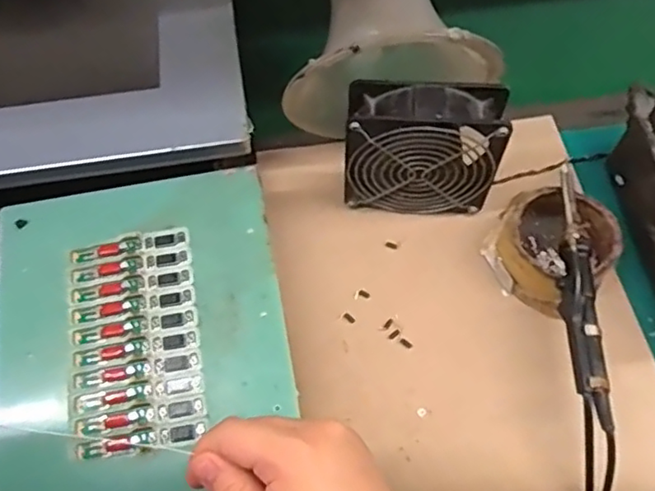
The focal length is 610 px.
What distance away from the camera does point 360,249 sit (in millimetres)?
529

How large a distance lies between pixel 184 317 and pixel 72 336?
0.287ft

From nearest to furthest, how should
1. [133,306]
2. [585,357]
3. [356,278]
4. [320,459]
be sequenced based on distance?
1. [320,459]
2. [585,357]
3. [133,306]
4. [356,278]

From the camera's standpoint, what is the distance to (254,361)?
0.447 metres

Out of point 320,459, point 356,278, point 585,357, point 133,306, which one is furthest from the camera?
point 356,278

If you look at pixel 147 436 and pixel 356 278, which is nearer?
pixel 147 436

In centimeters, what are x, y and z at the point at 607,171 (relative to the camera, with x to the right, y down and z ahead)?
(24.9, -6.6, 55.8)

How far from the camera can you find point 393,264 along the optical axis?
20.50 inches

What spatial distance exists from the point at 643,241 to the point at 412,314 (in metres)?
0.199

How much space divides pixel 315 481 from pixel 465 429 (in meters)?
0.187

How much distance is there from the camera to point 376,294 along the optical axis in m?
0.505

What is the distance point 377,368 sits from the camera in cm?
47.3

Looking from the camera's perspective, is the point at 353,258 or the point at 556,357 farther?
the point at 353,258

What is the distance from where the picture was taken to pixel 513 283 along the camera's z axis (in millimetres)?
502

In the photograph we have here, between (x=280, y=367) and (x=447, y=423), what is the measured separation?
12.9cm

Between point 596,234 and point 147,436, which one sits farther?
point 596,234

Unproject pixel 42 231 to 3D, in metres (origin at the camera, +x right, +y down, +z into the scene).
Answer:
(-0.235, -0.011, 0.485)

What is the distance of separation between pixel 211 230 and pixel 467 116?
21.5 centimetres

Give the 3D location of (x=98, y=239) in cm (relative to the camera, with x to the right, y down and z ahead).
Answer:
(-18.6, -0.5, 48.2)

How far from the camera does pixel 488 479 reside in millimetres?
435

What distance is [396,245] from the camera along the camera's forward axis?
529 millimetres

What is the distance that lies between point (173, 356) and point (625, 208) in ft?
1.289

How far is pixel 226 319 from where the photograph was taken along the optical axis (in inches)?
18.05
